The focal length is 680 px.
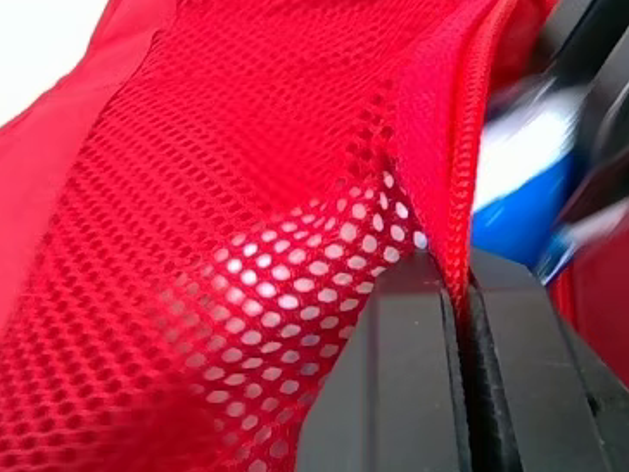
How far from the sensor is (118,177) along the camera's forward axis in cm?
15.7

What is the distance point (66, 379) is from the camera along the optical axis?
0.407ft

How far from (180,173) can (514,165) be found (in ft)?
0.233

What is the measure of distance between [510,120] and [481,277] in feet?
0.175

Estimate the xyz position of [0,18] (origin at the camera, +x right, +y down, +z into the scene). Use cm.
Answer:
(-11.3, -7.9, 25.1)

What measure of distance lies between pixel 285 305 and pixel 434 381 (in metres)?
0.052

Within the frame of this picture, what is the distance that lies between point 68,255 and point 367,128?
0.224 feet

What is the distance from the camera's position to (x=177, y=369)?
0.380ft

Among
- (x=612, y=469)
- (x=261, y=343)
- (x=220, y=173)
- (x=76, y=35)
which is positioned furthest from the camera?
(x=76, y=35)

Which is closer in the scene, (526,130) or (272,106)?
(526,130)

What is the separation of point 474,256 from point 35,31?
8.02 inches

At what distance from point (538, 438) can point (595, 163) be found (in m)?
0.067

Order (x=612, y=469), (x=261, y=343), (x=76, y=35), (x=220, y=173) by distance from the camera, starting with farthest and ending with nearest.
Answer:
(x=76, y=35) > (x=220, y=173) > (x=261, y=343) > (x=612, y=469)

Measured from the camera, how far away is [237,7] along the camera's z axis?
19.6 centimetres

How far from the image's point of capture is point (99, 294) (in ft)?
0.438

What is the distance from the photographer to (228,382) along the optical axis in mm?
112

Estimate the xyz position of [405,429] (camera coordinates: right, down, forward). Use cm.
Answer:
(0.8, 1.7, 6.1)

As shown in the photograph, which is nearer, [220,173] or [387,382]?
[387,382]

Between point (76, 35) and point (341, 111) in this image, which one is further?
point (76, 35)

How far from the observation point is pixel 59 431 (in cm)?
11.9

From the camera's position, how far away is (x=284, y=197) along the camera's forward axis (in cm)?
13.0

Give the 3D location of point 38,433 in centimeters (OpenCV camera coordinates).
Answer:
(-4.6, 3.3, 12.1)

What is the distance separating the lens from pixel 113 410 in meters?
0.117
